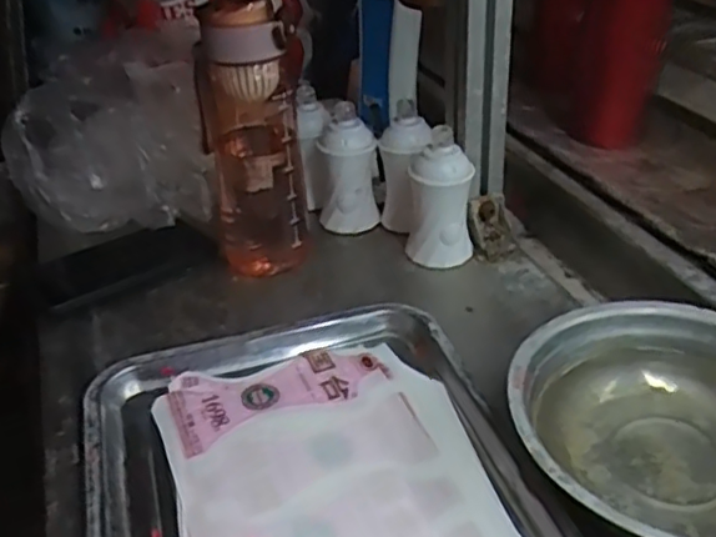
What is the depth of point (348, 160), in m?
0.68
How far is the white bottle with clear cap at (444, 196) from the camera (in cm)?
64.9
